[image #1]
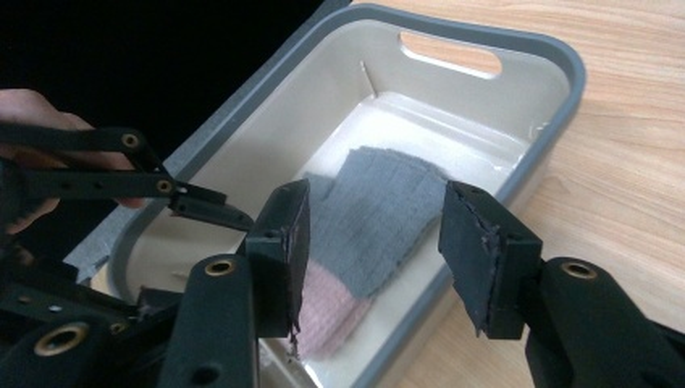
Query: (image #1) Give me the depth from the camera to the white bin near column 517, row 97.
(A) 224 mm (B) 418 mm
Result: (A) 224 mm
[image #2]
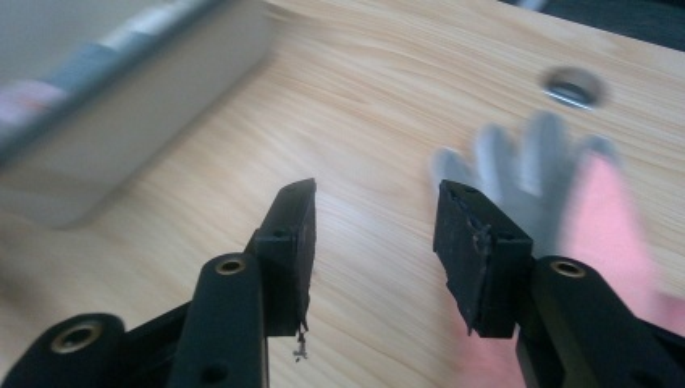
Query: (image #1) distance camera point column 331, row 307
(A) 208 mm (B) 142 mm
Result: (A) 208 mm
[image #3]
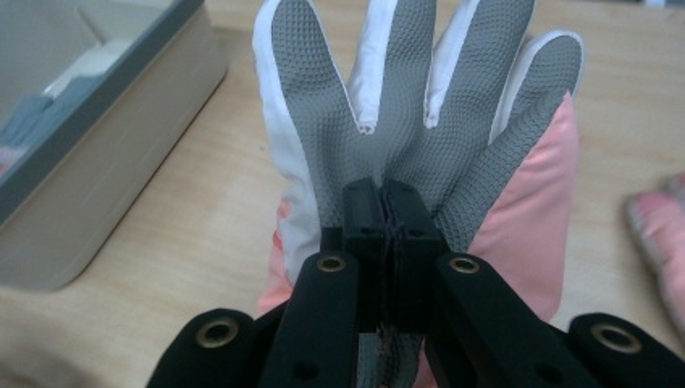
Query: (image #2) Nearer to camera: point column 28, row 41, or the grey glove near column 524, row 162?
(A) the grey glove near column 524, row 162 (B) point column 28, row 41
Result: (A) the grey glove near column 524, row 162
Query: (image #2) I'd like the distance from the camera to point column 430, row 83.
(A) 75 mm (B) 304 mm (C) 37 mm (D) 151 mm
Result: (B) 304 mm
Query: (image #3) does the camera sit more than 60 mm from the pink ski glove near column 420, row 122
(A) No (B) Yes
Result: (B) Yes
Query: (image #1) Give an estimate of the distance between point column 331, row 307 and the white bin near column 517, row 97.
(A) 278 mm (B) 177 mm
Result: (B) 177 mm
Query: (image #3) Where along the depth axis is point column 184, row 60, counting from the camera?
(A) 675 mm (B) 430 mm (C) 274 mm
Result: (C) 274 mm
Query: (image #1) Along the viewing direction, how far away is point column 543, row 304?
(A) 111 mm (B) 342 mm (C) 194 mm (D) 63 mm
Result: (D) 63 mm
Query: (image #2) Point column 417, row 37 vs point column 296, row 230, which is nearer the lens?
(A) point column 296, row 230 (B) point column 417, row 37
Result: (A) point column 296, row 230
